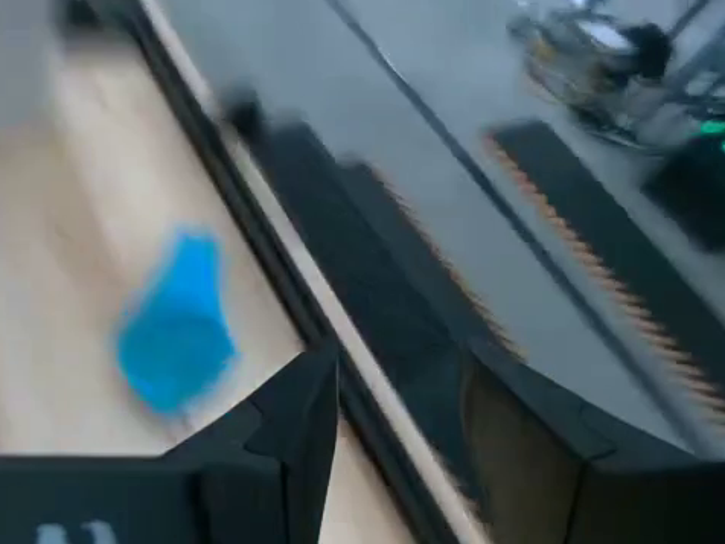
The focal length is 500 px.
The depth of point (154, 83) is 48 centimetres.
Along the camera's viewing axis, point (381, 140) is 177 centimetres out.
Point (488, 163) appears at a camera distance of 191 centimetres.
